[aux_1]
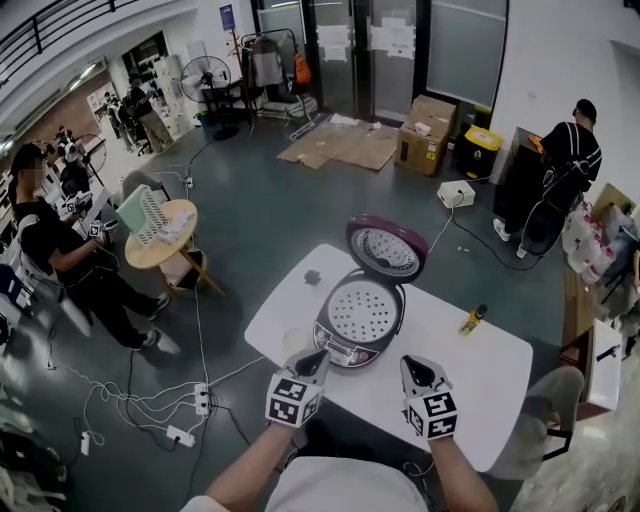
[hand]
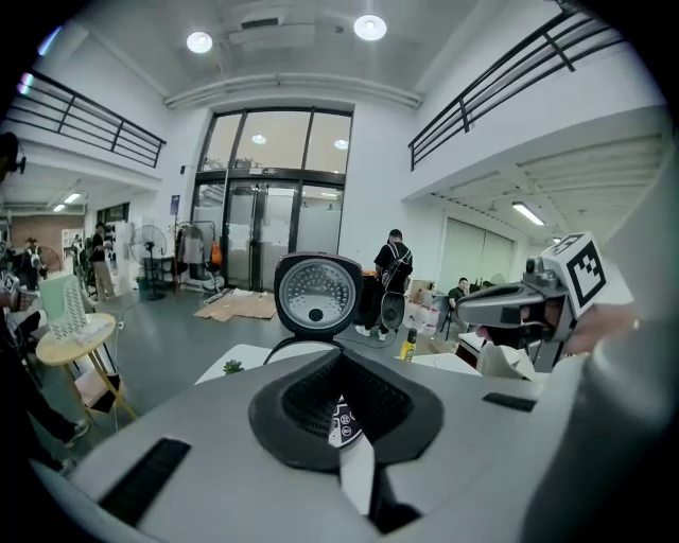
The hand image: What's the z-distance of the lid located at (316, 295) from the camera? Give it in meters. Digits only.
0.48
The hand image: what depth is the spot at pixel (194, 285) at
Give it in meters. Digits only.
2.81
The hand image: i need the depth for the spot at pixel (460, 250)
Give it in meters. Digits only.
3.43
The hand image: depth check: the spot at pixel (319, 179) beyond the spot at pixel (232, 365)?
Yes.
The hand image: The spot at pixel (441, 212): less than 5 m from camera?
Yes.
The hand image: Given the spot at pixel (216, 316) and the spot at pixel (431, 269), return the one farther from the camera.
spot at pixel (431, 269)
